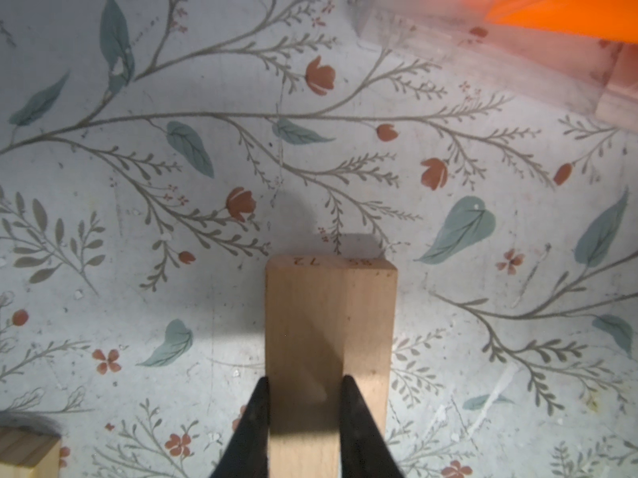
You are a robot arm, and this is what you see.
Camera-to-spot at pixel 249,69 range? 9.7 cm.
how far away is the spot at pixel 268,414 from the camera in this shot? 8.5 cm.
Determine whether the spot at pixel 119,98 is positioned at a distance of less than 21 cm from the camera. Yes.
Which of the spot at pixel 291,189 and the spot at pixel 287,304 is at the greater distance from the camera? The spot at pixel 291,189.
